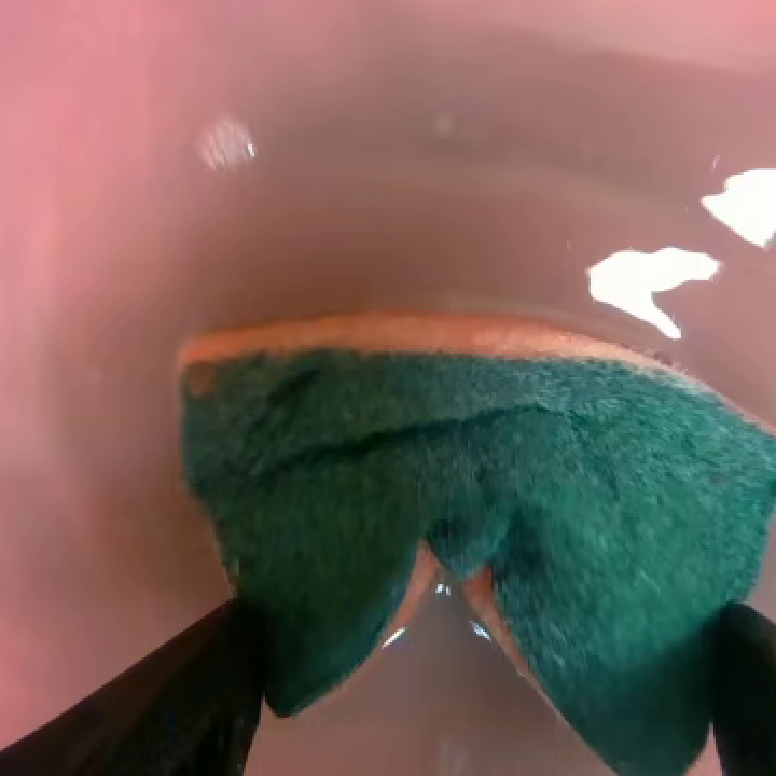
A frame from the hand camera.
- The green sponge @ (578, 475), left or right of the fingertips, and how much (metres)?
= right by 0.012
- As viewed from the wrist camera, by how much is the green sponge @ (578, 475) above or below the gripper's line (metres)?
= up by 0.025
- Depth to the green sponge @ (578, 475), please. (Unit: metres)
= 0.086
